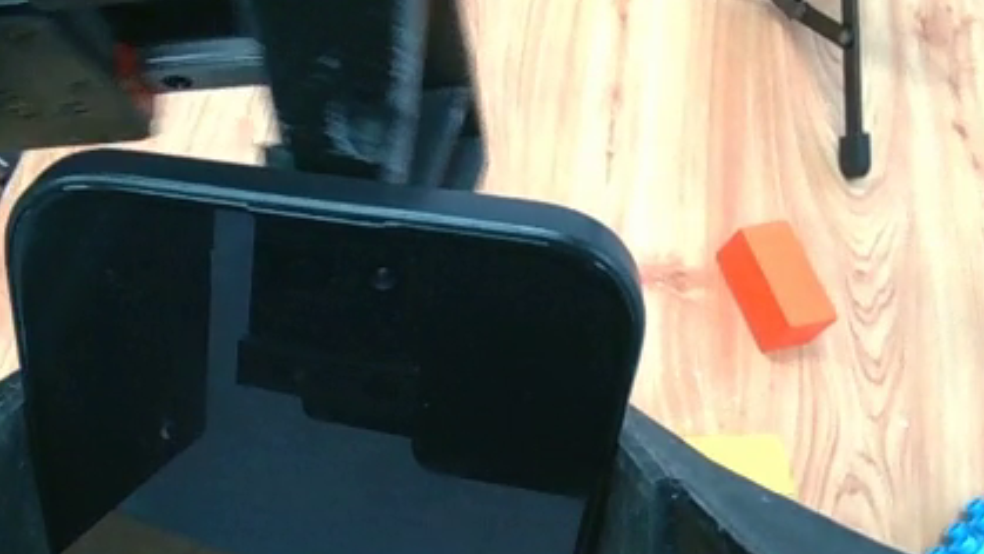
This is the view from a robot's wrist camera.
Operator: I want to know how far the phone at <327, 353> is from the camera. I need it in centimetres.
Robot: 11.4 cm
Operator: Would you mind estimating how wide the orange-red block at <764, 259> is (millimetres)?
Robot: 34 mm
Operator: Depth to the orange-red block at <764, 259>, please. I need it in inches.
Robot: 17.0 in
